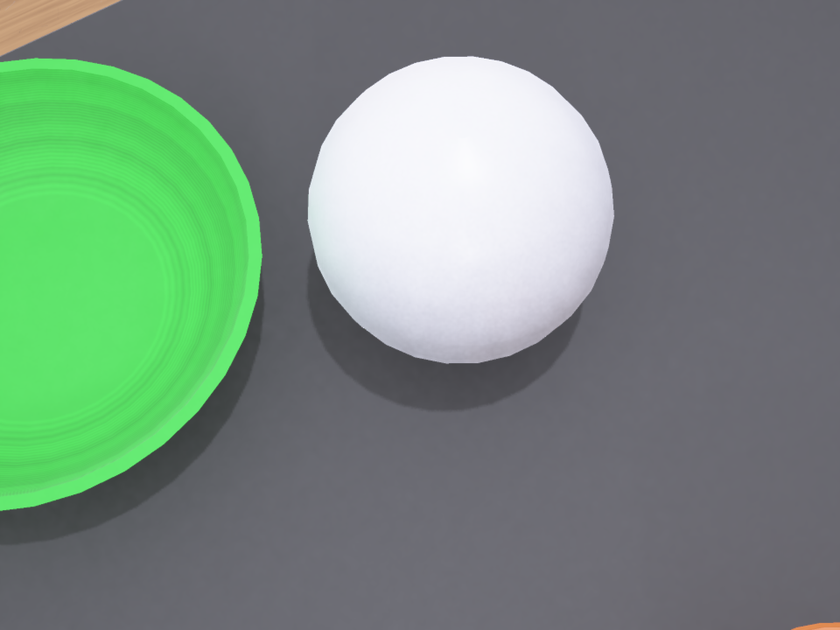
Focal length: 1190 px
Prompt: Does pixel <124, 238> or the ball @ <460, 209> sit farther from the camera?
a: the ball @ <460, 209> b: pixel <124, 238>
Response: b

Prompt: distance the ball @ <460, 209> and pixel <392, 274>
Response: 20 mm.

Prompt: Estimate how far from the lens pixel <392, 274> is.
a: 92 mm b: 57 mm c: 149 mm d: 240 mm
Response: d

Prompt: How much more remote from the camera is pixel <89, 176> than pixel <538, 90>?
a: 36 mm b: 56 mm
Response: b

